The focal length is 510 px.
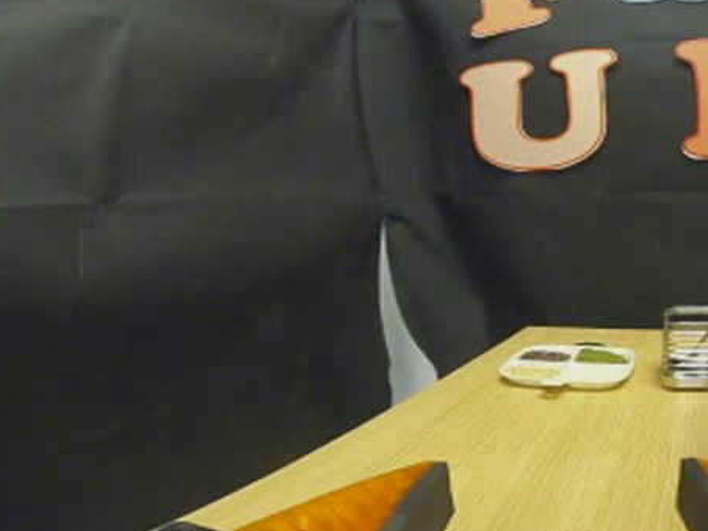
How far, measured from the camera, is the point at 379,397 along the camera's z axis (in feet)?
4.103

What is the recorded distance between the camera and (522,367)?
2.095 feet

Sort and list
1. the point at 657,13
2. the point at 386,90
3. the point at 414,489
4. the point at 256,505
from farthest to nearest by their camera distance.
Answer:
the point at 386,90 > the point at 657,13 > the point at 256,505 > the point at 414,489

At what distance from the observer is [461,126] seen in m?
1.062

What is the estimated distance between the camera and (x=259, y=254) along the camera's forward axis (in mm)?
1003

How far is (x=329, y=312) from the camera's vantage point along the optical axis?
1.139 m

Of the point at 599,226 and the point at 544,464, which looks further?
the point at 599,226

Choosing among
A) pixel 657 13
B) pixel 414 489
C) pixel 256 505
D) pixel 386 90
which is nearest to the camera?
pixel 414 489

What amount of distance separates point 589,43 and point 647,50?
0.126m

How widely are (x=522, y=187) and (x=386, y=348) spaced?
0.566 metres

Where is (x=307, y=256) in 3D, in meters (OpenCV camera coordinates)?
(-0.102, -0.023, 1.091)

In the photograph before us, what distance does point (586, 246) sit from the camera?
2.986 feet

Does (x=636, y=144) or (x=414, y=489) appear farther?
(x=636, y=144)

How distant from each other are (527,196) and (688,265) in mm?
367

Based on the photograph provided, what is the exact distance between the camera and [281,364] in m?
1.035

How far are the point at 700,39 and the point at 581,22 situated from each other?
259 mm

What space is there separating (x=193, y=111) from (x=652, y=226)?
92.7 cm

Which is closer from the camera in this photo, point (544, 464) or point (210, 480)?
point (544, 464)

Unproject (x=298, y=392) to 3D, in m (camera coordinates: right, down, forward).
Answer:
(-0.136, 0.303, 1.065)

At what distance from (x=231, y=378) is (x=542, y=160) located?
2.601ft

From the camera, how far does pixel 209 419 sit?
904 millimetres

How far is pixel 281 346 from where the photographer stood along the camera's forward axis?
3.405 ft

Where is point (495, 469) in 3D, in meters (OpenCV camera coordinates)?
(0.112, 0.206, 0.400)
